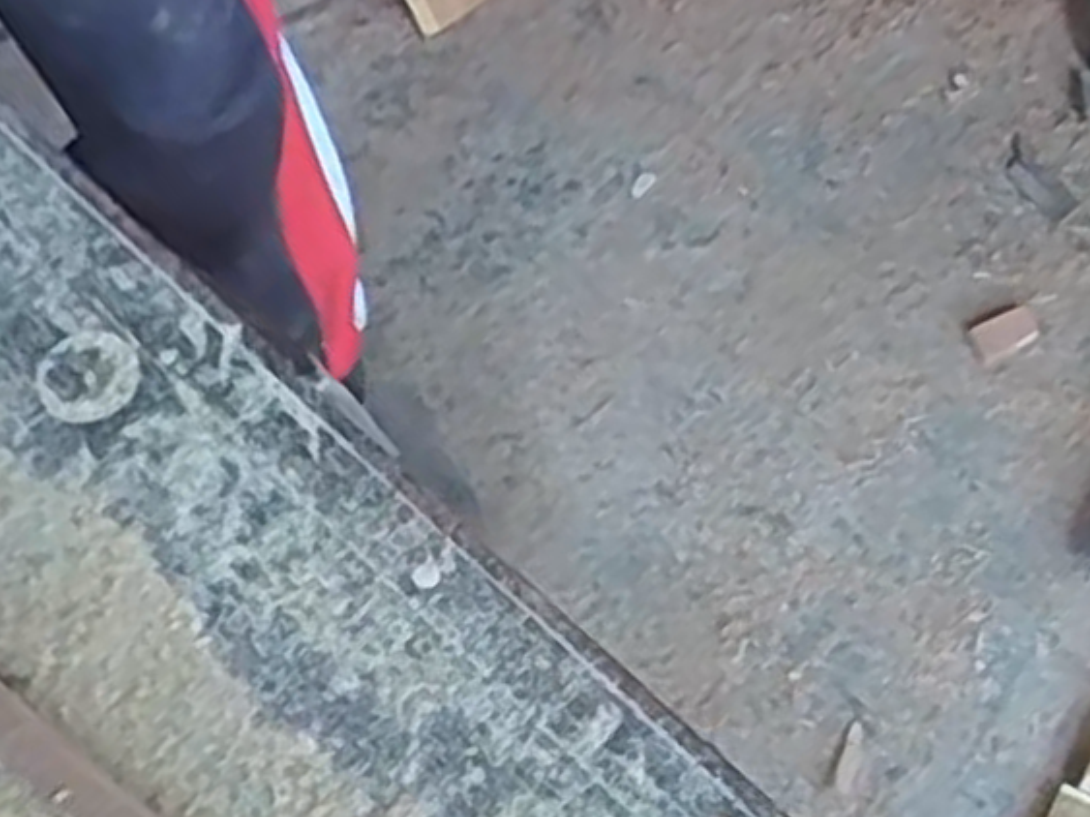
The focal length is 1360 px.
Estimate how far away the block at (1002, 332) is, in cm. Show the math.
Endpoints: (972, 352), (1036, 318)
True span: about 5.3 cm
Span in the image = sqrt((1036 - 972)^2 + (352 - 318)^2) = 72 px
Distance = focal length * true span / span in the image = 1360 * 5.3 / 72 = 100.1 cm
